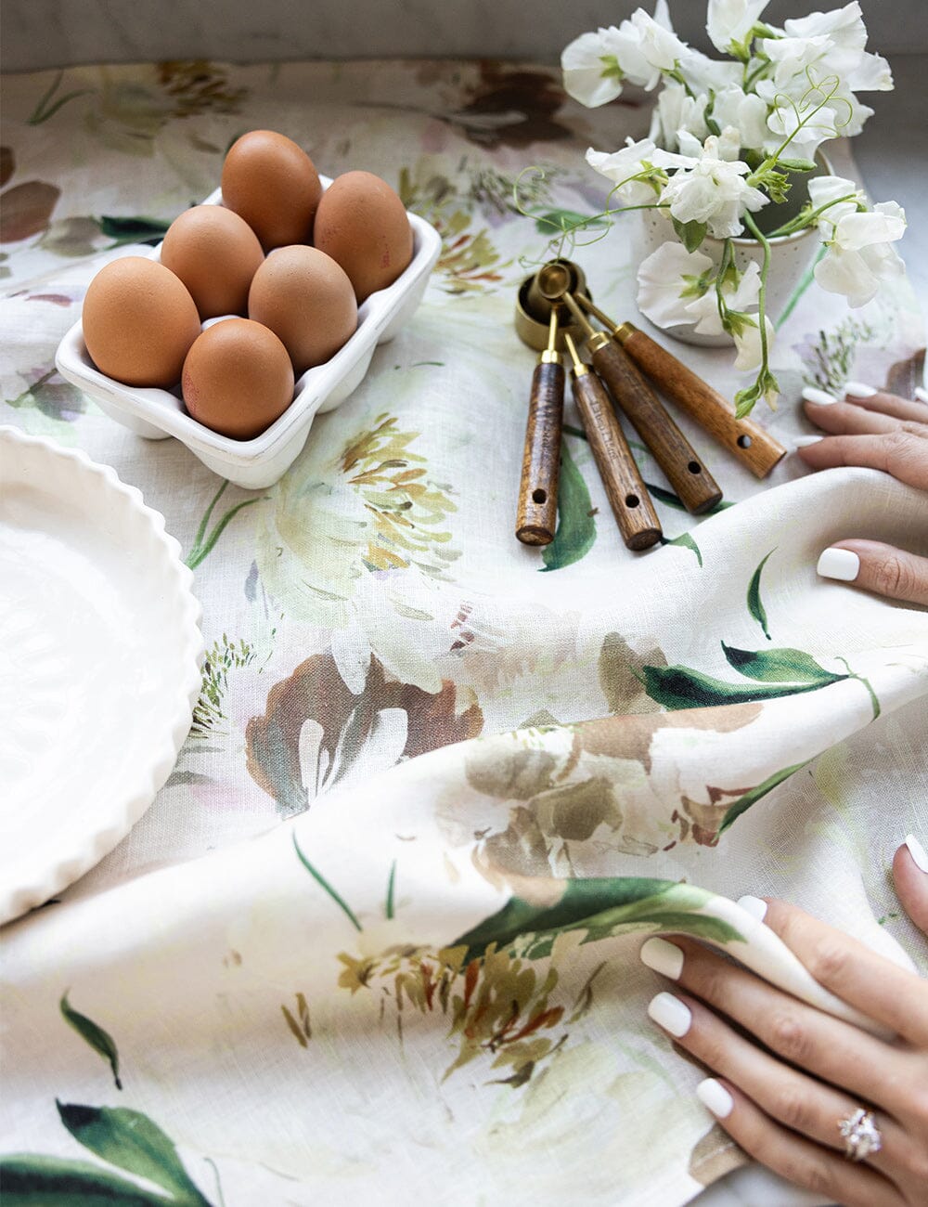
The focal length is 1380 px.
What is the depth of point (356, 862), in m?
0.512
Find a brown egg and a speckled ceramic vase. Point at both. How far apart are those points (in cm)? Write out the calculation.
Brown egg: pixel (139, 322), depth ~ 57.3 cm
Speckled ceramic vase: pixel (747, 252), depth ~ 63.6 cm
Offset across the image ~ 26.8 cm
Depth offset = 63.6 - 57.3 = 6.3 cm
Distance = sqrt(offset across the image**2 + depth offset**2) = sqrt(26.8**2 + 6.3**2) = 27.5 cm
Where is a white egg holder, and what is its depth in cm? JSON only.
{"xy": [308, 386], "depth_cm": 59.6}
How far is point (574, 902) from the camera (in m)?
0.518
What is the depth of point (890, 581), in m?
0.615
